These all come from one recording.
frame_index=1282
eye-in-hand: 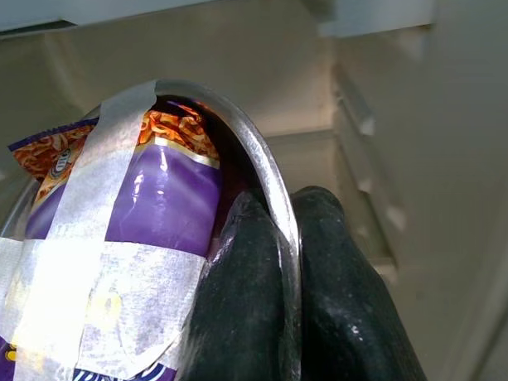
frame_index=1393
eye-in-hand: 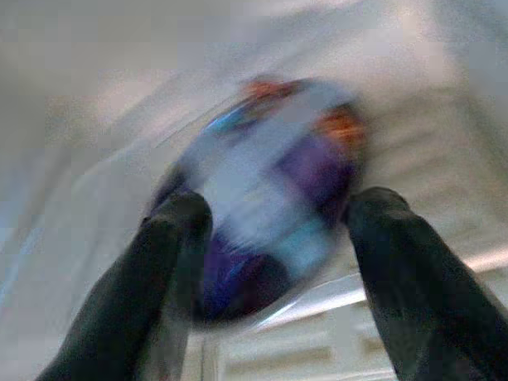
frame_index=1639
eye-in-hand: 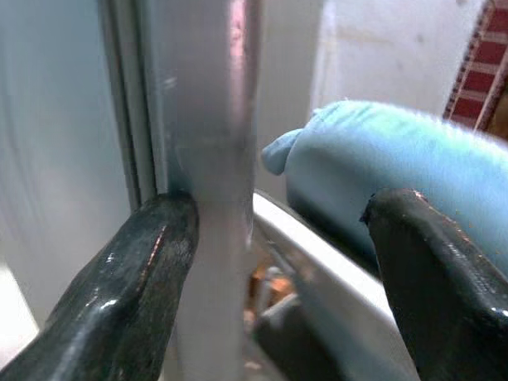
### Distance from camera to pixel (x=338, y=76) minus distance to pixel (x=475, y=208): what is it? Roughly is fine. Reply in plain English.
Taking pixel (x=475, y=208) as the reference, pixel (x=338, y=76) is farther away by 0.62 m.

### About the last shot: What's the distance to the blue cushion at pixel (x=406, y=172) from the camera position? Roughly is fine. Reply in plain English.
From the look of it, the blue cushion at pixel (x=406, y=172) is 0.19 m from the camera.

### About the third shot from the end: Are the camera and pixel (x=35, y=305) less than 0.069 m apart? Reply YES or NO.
NO

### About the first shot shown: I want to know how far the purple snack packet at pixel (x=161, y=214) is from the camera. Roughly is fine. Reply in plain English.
The purple snack packet at pixel (x=161, y=214) has a depth from the camera of 0.10 m.

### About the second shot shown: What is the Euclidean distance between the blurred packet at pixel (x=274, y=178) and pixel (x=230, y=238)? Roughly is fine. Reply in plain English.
Pixel (x=230, y=238) lies at a distance from the blurred packet at pixel (x=274, y=178) of about 0.03 m.

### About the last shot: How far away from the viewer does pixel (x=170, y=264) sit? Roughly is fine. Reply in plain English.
The distance from the camera to pixel (x=170, y=264) is 0.07 m.

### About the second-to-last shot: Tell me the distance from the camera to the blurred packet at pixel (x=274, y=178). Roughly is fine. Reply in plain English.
The image puts the blurred packet at pixel (x=274, y=178) at a depth of 0.16 m.

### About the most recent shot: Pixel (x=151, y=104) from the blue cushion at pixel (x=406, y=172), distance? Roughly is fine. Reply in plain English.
The 3D distance between pixel (x=151, y=104) and the blue cushion at pixel (x=406, y=172) comes to 0.15 m.

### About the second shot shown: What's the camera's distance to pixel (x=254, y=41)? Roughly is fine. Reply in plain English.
The estimated depth of pixel (x=254, y=41) from the camera is 0.28 m.

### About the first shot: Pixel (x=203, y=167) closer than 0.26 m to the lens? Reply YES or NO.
YES

